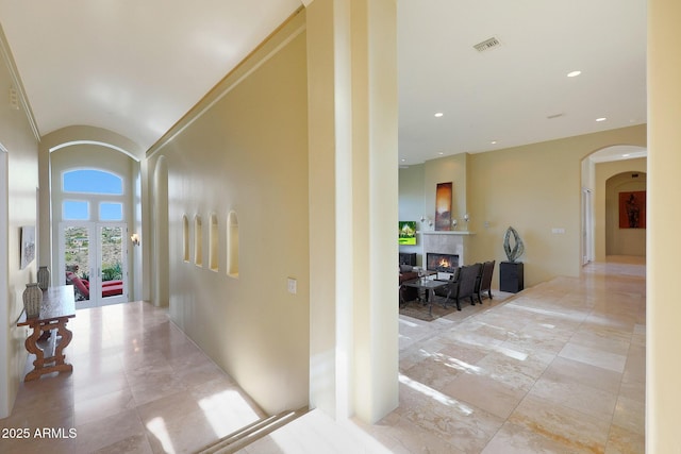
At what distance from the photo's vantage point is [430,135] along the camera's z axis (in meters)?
6.59

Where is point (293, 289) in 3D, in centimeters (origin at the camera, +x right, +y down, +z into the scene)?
(-42, 55, 264)

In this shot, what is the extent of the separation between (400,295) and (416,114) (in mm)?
3734

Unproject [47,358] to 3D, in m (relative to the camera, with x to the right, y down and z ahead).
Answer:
(-3.86, 1.74, 3.95)

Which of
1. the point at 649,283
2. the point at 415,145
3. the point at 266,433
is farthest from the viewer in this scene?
the point at 415,145

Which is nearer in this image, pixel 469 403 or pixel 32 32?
pixel 469 403

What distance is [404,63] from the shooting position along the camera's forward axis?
139 inches

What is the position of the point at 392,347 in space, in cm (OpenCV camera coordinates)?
(36, 83, 206)

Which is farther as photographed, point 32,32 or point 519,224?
point 519,224

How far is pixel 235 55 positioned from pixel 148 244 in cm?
615

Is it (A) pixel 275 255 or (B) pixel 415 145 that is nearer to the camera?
(A) pixel 275 255

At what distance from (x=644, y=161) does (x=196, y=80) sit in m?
12.0

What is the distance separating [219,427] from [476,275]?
559 centimetres

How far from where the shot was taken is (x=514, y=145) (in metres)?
7.49

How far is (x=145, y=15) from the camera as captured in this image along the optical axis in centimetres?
273

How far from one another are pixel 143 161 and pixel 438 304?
309 inches

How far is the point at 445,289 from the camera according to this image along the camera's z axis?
6.62m

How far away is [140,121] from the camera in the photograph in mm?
5637

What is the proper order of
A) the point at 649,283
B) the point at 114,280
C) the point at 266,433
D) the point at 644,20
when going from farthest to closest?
the point at 114,280 > the point at 644,20 > the point at 266,433 > the point at 649,283

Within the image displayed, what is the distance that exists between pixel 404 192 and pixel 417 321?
5.70 meters

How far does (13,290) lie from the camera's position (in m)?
3.20

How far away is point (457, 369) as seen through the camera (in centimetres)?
262

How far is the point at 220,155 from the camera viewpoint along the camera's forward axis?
12.8 feet
